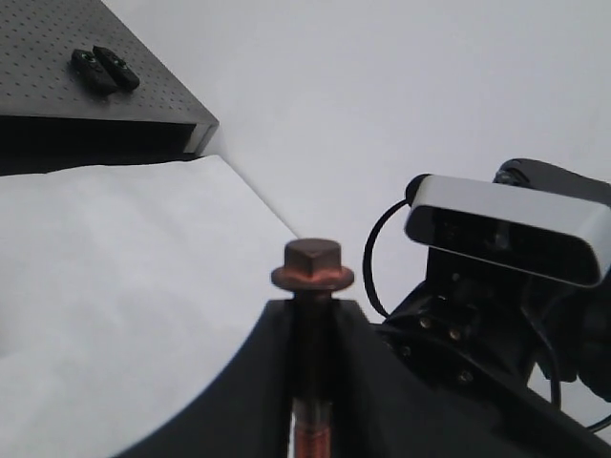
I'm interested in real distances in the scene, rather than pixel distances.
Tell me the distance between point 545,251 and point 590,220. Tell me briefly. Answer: Roughly 1.7 cm in a straight line.
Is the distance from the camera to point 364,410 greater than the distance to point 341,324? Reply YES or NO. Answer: NO
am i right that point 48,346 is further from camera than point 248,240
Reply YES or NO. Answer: NO
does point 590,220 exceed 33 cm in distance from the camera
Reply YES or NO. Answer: NO
